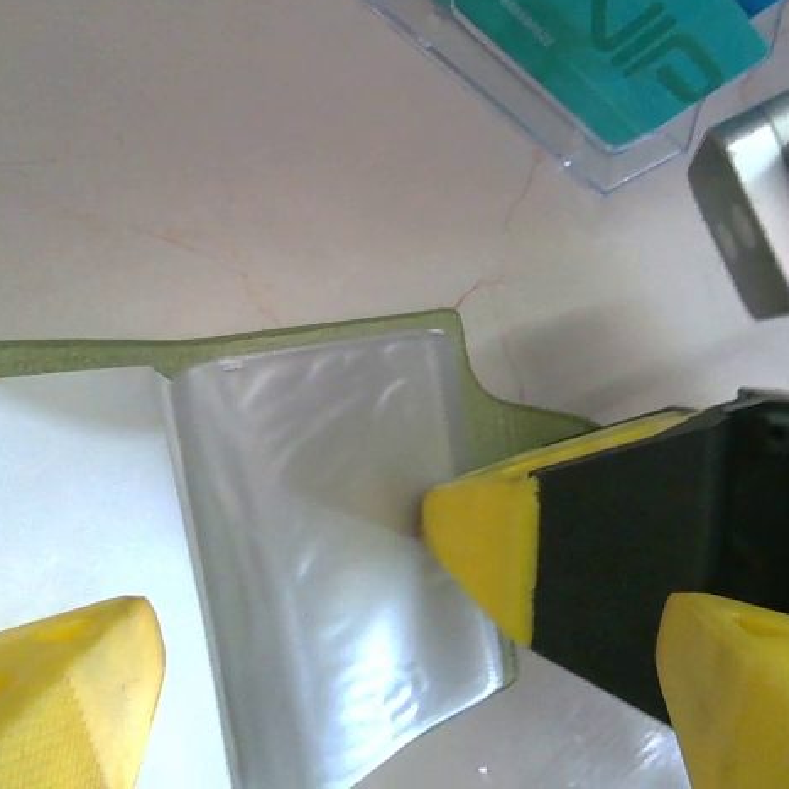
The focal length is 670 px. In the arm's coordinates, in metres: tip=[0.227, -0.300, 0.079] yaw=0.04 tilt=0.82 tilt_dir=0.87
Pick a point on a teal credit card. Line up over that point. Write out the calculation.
Teal credit card: at (624, 49)
Spot straight below the gripper: (240, 573)
Offset right in the image ≈ 0.100 m
Offset up in the image ≈ 0.141 m
Image right, in the arm's axes = (cos(yaw), sin(yaw)) = (cos(0.04), sin(0.04)) = (0.999, 0.040)
Image up, in the arm's axes = (-sin(yaw), cos(yaw)) = (-0.040, 0.999)
Move = offset right · image right + offset up · image up = 0.100 · (0.999, 0.040) + 0.141 · (-0.040, 0.999) = (0.094, 0.145) m
Target = tip + move = (0.227, -0.300) + (0.094, 0.145) = (0.321, -0.155) m
Distance to move = √(0.094² + 0.145²) = 0.173 m
Lined up before the move (within 0.02 m)? 0.173 ≥ 0.02, so no
